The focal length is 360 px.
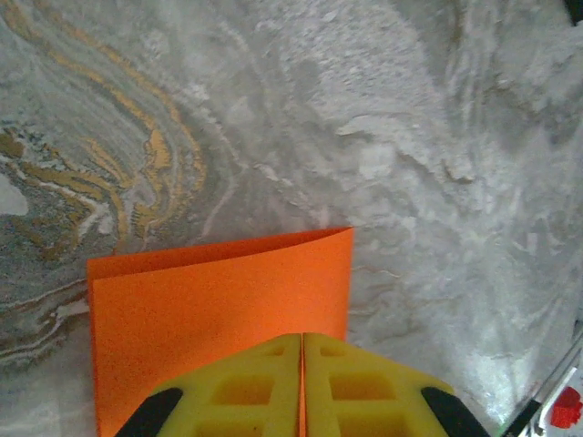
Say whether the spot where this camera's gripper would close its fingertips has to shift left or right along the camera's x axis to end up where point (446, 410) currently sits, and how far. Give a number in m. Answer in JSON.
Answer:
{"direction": "right", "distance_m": 0.023}

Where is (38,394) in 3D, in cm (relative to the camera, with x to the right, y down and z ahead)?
(-6.3, 4.3, 8.7)

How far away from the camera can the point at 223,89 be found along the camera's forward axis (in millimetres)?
103

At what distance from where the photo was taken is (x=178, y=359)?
105mm

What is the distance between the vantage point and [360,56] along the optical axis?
13.5 cm

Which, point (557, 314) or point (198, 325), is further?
point (557, 314)

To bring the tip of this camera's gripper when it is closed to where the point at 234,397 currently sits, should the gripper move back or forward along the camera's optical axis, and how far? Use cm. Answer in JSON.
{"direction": "back", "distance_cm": 2.1}

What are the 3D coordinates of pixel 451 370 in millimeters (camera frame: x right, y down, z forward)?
(108, 105, 246)

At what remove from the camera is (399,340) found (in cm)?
19.3

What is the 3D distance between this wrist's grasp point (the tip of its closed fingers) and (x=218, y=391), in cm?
3.1

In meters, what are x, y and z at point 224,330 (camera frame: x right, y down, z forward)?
(-0.023, 0.035, 0.113)

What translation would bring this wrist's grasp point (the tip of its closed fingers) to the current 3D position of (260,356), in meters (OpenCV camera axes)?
(-0.009, -0.005, -0.016)

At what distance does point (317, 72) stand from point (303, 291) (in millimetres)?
78

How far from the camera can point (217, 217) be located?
0.109 meters

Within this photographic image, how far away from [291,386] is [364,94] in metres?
0.113

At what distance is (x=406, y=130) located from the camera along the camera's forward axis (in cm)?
16.2

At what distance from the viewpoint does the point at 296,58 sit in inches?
4.61

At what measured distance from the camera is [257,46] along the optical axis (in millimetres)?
107

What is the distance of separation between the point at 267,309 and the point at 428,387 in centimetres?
6.8

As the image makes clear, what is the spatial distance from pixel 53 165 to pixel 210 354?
0.227ft

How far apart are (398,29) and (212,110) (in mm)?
93

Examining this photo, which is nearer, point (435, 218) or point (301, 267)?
point (301, 267)

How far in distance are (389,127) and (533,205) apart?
0.209 metres

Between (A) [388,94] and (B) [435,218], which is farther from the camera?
(B) [435,218]

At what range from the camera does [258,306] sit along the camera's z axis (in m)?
0.119

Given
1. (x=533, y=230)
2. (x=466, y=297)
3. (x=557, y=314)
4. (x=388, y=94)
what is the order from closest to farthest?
(x=388, y=94)
(x=466, y=297)
(x=533, y=230)
(x=557, y=314)

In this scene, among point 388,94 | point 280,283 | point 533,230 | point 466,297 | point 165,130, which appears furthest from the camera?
point 533,230
